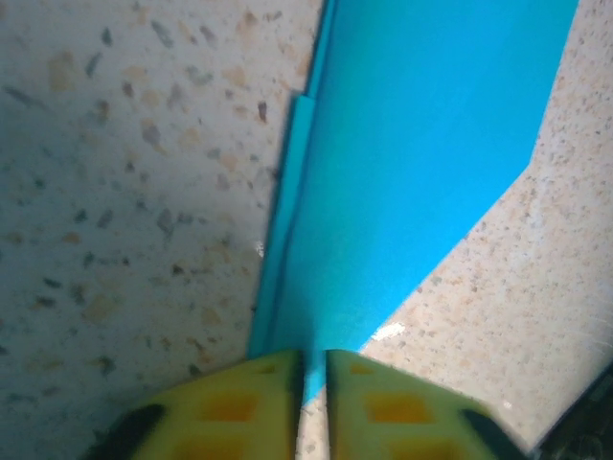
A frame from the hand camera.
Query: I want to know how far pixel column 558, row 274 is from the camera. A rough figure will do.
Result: Approx. 19 cm
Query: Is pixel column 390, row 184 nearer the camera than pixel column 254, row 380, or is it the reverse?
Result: Pixel column 254, row 380
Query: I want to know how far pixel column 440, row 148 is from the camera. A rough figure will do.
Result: Approx. 10 cm
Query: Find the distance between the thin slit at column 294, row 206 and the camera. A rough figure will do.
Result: Approx. 8 cm
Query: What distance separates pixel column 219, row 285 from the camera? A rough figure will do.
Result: Approx. 7 cm
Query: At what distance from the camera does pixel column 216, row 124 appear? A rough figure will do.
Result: Approx. 6 cm
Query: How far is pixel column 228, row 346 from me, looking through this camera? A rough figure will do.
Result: Approx. 8 cm
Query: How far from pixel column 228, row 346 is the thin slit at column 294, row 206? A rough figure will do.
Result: Approx. 3 cm
